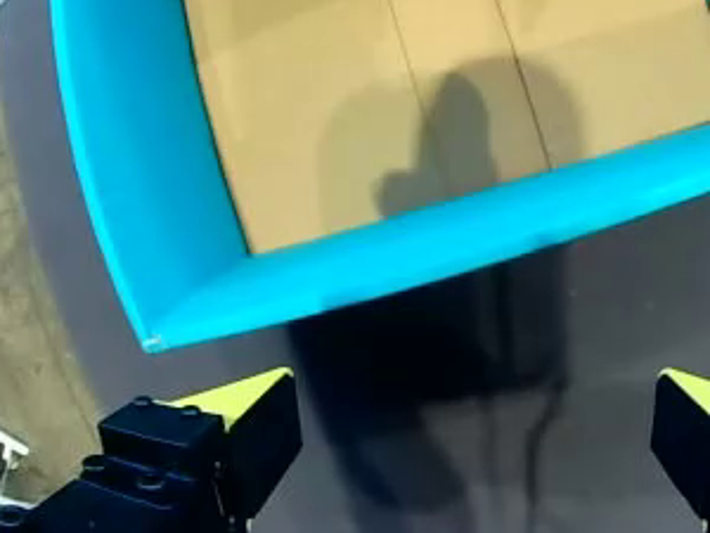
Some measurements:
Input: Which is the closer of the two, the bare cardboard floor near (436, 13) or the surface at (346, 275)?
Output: surface at (346, 275)
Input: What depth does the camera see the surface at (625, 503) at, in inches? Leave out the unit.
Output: 13.9
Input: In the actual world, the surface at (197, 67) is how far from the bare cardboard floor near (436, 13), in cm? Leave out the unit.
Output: 17.2
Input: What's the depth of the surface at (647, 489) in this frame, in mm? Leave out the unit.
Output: 345
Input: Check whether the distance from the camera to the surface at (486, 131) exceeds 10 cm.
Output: yes
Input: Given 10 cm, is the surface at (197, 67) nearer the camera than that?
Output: no
